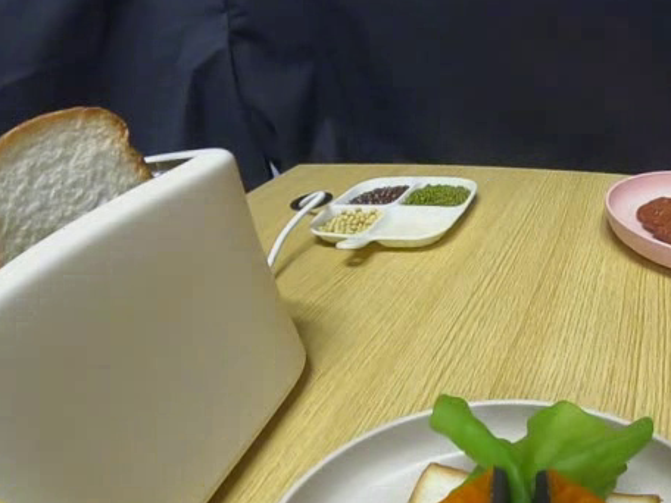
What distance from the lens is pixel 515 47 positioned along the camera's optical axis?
0.618 meters

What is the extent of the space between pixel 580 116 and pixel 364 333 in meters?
0.510

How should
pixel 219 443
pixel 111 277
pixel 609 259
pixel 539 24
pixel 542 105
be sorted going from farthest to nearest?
1. pixel 542 105
2. pixel 539 24
3. pixel 609 259
4. pixel 219 443
5. pixel 111 277

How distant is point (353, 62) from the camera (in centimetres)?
83.3

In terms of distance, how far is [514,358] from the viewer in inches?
11.04

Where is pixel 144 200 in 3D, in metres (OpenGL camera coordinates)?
(-0.085, 0.025, -0.198)

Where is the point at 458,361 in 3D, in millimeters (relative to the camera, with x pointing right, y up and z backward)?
(76, -80, -292)

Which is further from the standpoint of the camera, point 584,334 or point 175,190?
point 584,334

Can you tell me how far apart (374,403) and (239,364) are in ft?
0.287

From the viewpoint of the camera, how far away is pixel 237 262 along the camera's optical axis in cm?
24.8

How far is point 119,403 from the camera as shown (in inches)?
7.22

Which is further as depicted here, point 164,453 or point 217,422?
point 217,422

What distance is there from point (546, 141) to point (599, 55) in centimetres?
17.8

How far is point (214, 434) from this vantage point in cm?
22.9

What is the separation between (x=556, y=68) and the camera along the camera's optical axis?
593 millimetres

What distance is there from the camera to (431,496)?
0.178 m

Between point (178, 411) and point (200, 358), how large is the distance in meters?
0.031
